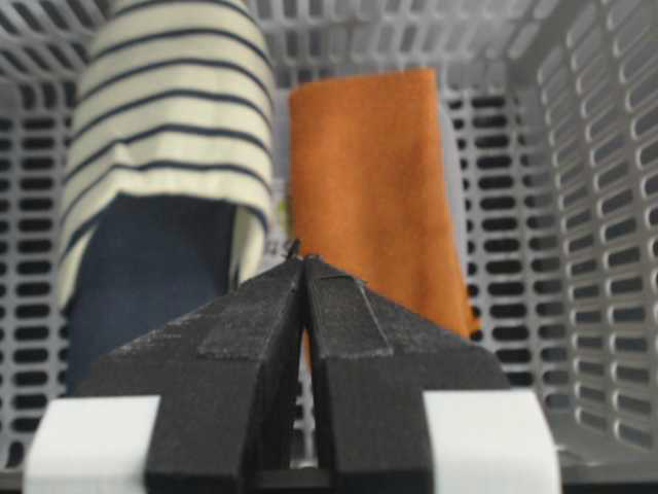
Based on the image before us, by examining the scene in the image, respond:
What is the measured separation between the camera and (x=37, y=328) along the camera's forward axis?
1.389 feet

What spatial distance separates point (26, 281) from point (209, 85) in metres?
0.188

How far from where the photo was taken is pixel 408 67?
0.448 metres

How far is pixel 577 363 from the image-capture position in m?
0.406

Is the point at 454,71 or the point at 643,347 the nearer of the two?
the point at 643,347

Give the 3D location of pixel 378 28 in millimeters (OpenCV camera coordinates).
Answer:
(38, -133, 407)

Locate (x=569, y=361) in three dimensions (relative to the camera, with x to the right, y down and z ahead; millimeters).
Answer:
(158, 75, 411)

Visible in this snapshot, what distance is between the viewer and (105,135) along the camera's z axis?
339mm

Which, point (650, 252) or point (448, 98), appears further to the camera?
point (448, 98)

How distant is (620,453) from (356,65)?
28.6 centimetres

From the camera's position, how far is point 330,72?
0.441m

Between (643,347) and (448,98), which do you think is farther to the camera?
(448,98)

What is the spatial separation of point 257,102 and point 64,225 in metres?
0.120

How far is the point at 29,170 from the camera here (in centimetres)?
44.7

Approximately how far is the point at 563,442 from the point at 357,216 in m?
0.202

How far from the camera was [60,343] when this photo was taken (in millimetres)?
412

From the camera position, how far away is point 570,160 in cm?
41.8

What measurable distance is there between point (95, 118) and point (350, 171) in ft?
0.455

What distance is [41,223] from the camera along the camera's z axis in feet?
1.414

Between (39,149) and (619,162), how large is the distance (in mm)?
372

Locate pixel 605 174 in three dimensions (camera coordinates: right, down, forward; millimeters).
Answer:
(171, -41, 388)
